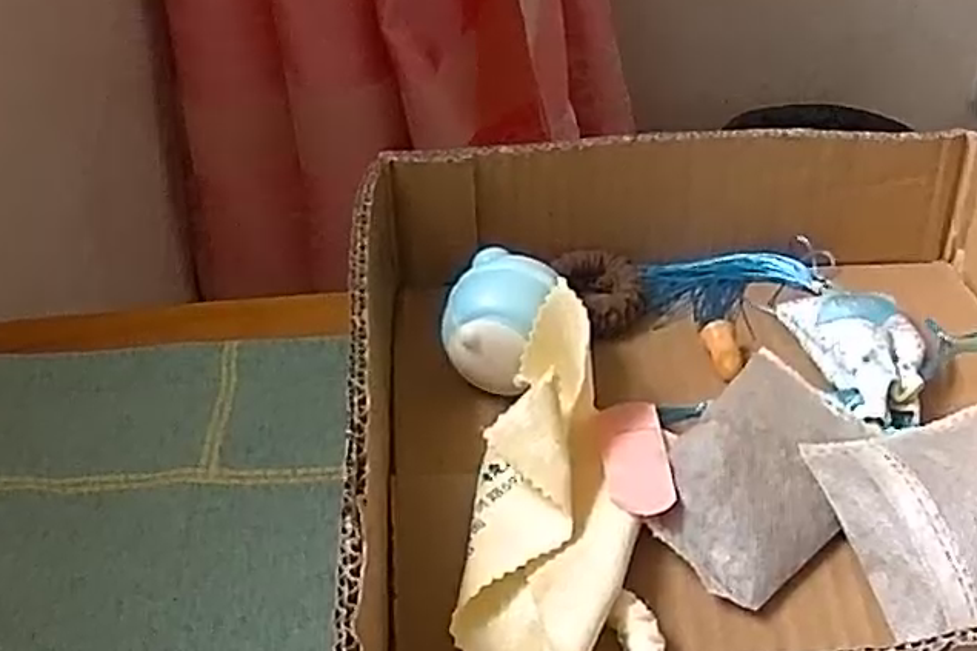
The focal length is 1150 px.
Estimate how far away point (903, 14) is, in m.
1.136
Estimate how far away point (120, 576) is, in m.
0.372
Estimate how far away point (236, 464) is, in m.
0.409
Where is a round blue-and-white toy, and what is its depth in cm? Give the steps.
Location: (491, 311)
Edges: (467, 381), (516, 255)
Span in the image = sqrt((516 - 467)^2 + (381 - 255)^2) = 135 px
Actual span: about 4.5 cm
Depth = focal length * actual span / span in the image = 1150 * 4.5 / 135 = 38.3 cm
